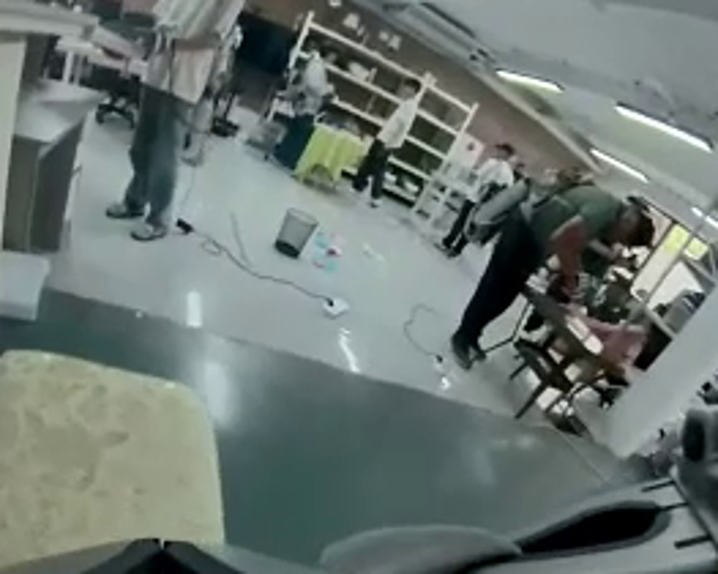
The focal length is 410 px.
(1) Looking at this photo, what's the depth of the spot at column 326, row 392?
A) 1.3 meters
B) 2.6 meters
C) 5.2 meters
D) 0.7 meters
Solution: A
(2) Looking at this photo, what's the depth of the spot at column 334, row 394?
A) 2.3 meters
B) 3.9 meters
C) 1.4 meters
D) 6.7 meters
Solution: C
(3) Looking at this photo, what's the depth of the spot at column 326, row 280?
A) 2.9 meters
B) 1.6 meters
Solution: A
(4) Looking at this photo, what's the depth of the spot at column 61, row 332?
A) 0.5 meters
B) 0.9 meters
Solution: B
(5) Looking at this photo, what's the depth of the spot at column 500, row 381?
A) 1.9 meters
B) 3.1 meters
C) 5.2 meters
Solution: B
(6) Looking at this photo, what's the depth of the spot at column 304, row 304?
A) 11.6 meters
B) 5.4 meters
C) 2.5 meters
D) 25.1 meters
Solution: C
